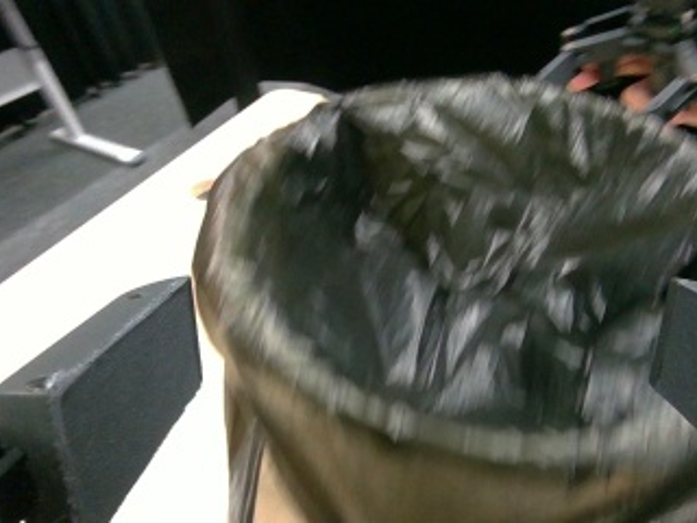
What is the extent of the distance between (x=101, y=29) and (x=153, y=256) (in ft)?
7.551

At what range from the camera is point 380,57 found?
5.045ft

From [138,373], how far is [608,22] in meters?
0.459

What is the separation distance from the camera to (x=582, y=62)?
0.382 m

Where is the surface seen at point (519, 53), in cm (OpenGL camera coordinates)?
(46.1, 56.0, -123.7)

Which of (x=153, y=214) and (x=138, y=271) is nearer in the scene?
(x=138, y=271)

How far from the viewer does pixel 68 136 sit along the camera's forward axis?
2019 mm

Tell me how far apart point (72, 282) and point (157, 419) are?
17.88 inches

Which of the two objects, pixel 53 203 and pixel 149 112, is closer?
pixel 53 203

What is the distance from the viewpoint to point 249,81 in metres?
1.712

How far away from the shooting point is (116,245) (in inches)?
19.88

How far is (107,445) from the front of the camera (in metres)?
0.067

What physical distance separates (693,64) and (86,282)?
1.771 ft

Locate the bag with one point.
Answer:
(488, 273)

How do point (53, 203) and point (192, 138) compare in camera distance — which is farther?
point (192, 138)

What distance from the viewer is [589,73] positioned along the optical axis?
1.320 feet

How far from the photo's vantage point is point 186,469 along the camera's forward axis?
327 millimetres

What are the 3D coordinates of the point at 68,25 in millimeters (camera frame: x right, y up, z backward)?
(-1228, 1043, -2168)
